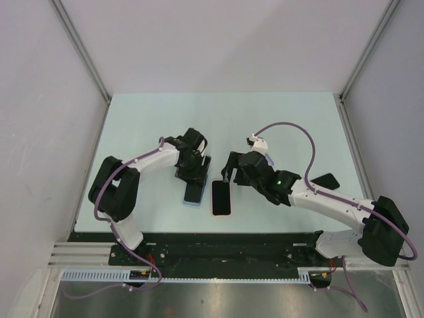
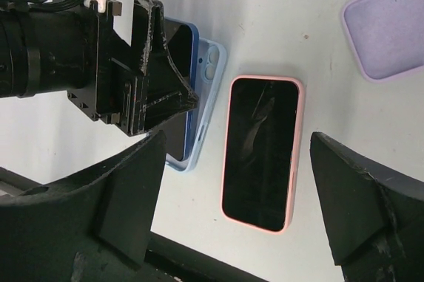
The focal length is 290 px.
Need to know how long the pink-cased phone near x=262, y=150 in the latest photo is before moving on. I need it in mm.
150 millimetres
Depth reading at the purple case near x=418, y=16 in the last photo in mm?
230 millimetres
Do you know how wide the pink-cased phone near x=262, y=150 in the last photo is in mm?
75 millimetres
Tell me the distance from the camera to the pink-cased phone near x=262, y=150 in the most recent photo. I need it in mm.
282 millimetres
